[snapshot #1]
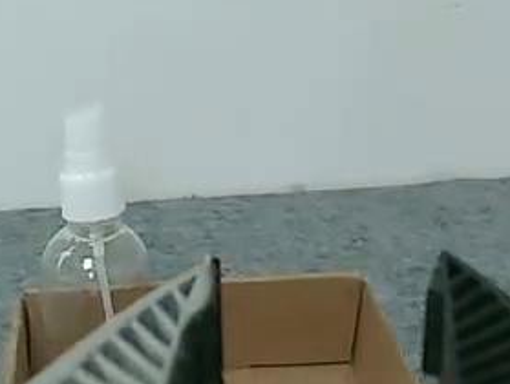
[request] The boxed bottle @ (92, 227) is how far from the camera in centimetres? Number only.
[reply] 31.1
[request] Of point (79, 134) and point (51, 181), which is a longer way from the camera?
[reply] point (51, 181)
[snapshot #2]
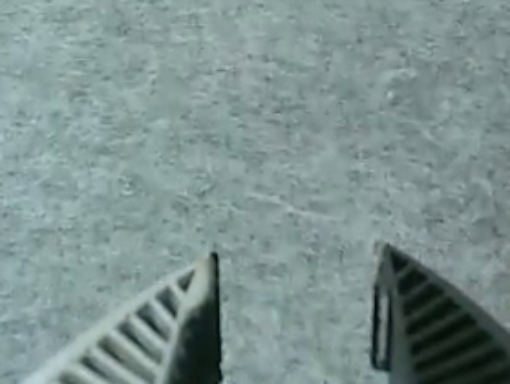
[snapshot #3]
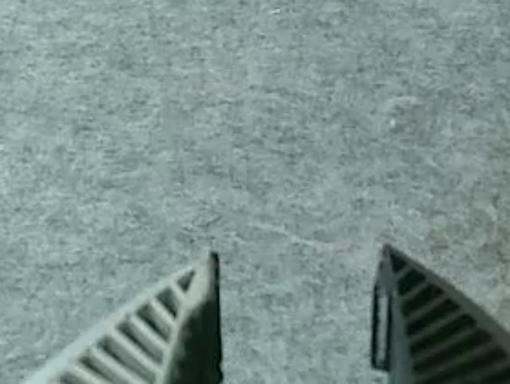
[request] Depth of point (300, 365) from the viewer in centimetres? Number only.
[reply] 23.7
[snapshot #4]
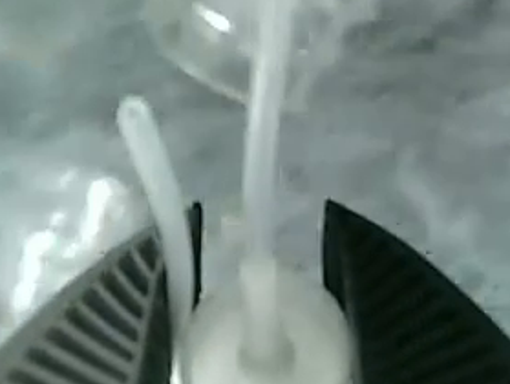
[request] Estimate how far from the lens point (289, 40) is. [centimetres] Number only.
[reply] 13.5
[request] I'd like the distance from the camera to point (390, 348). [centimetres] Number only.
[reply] 10.2
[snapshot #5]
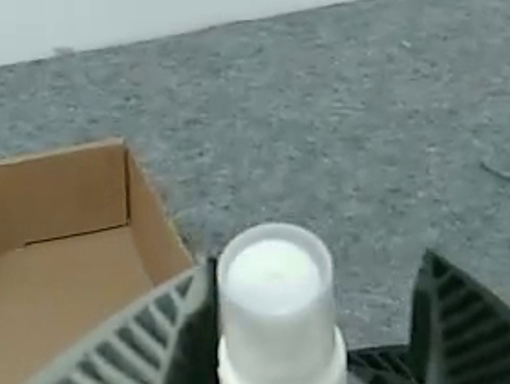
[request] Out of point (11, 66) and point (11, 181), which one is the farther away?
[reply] point (11, 66)
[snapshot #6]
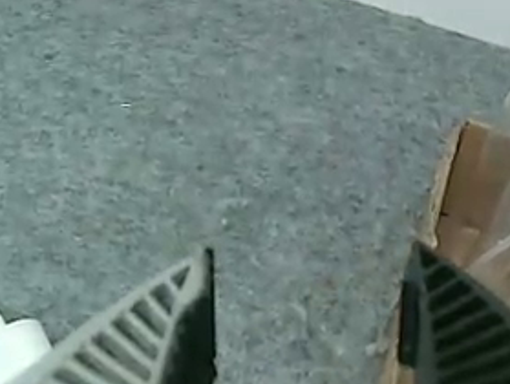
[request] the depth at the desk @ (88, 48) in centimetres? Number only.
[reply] 39.6
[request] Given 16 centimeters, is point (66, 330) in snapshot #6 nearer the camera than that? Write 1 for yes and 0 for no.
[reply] 0
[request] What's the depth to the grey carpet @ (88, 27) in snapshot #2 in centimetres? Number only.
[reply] 31.8
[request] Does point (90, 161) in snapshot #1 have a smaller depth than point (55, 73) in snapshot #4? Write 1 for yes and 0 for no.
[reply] 0
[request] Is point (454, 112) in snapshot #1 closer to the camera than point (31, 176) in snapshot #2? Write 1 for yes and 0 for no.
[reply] 0
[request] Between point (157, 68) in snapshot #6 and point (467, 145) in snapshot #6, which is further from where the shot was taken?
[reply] point (157, 68) in snapshot #6
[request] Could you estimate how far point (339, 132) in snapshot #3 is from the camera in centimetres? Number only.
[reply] 29.7
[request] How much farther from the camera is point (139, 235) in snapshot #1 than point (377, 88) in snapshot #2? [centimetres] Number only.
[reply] 19.7
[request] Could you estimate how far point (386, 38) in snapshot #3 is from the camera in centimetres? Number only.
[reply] 33.2
